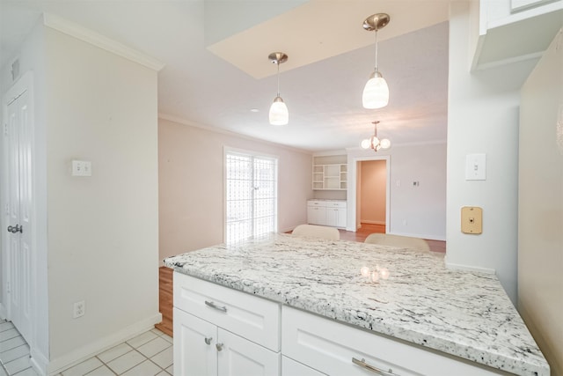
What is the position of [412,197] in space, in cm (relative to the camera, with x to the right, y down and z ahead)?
(318, 24, 596)

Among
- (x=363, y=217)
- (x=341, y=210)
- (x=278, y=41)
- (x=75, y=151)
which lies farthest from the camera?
(x=363, y=217)

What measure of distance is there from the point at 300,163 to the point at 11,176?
19.3ft

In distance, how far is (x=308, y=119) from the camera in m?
3.86

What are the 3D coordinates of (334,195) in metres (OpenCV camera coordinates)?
(1.65, 0.25, 7.60)

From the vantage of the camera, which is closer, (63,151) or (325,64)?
(63,151)

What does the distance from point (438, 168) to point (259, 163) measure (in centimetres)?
412

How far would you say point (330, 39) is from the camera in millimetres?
1347

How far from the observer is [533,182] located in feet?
2.64

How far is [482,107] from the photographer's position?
106 centimetres

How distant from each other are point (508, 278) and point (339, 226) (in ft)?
20.0

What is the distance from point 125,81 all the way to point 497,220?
255cm

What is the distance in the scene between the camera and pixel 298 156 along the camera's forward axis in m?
7.09

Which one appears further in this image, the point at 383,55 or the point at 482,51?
the point at 383,55

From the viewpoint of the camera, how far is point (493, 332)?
24.6 inches

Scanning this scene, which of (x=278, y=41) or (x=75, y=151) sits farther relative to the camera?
(x=75, y=151)

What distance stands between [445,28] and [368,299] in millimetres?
1848

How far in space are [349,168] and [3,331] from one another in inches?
259

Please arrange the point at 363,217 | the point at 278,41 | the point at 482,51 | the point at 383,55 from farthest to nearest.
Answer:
the point at 363,217 → the point at 383,55 → the point at 278,41 → the point at 482,51

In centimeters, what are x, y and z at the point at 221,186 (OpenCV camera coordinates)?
(-116, -3, 471)

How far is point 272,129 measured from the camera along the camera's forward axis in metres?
4.56

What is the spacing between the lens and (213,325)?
106 centimetres

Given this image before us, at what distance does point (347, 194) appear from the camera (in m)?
6.85
